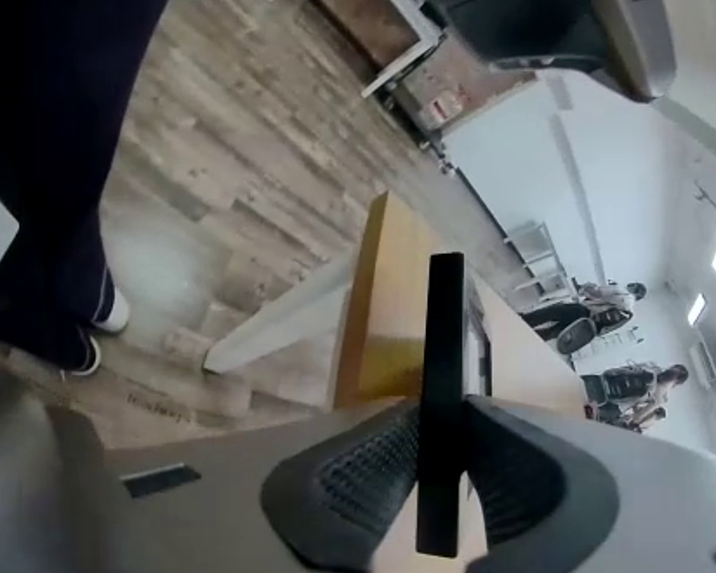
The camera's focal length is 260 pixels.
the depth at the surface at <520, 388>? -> 0.349 m
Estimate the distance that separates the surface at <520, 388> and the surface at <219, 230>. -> 0.922 m
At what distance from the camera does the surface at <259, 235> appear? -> 0.947 m
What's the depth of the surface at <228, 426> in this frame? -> 0.678 m
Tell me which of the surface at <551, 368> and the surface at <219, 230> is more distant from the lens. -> The surface at <219, 230>
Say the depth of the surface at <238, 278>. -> 0.847 m
